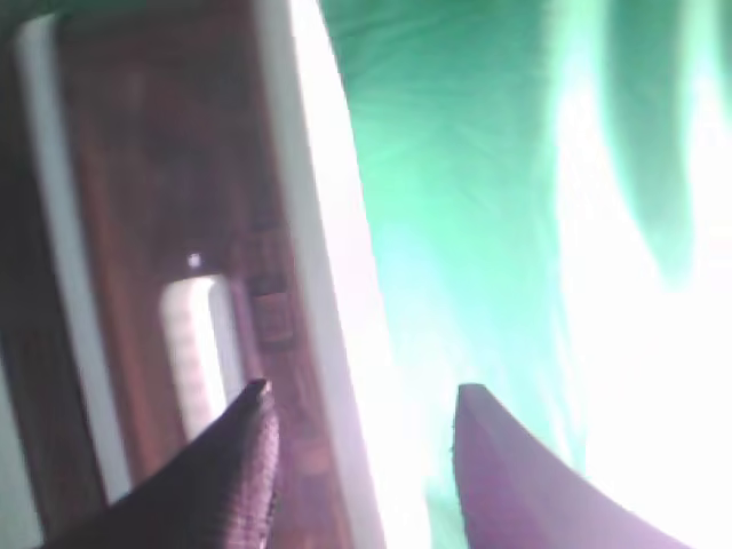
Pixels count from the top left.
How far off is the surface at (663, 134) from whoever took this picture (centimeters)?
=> 40.6
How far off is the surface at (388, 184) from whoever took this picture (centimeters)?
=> 40.4
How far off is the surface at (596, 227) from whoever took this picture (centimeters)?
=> 40.4
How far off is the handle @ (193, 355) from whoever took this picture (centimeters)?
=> 20.9
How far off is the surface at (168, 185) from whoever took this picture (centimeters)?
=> 21.0
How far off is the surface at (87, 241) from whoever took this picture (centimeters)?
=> 21.2
